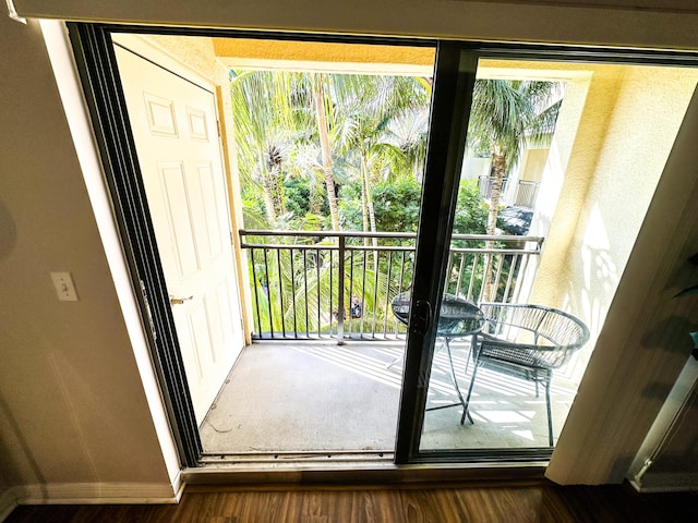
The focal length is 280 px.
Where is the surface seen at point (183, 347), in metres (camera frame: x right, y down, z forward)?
(-0.86, 0.44, 1.42)

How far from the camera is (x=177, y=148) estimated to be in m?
1.35

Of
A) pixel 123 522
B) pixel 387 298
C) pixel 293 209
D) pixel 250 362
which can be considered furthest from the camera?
pixel 293 209

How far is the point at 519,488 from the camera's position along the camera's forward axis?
138cm

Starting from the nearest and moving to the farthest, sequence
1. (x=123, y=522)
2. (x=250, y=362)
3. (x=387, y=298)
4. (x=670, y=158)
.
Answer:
(x=670, y=158), (x=123, y=522), (x=250, y=362), (x=387, y=298)

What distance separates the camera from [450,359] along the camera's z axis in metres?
1.38

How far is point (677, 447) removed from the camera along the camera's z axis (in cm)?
128

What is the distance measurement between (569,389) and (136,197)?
2107 millimetres

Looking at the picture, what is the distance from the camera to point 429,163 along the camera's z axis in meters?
0.92

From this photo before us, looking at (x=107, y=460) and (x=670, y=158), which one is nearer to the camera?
(x=670, y=158)

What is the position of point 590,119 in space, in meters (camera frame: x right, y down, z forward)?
(1.01, -0.59, 1.15)

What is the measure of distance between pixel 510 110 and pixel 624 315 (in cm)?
90

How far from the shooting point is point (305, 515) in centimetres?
124

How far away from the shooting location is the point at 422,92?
358 cm

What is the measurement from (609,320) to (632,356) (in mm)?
199

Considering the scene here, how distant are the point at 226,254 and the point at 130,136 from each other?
44.8 inches

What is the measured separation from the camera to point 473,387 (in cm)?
149

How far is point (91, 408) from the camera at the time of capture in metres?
1.11

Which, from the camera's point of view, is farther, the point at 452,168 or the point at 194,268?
the point at 194,268

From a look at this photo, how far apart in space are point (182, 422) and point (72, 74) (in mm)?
1362

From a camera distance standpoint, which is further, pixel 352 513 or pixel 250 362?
pixel 250 362

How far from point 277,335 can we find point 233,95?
276cm

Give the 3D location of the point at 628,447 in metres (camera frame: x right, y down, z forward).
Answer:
(1.31, 0.87, 1.29)
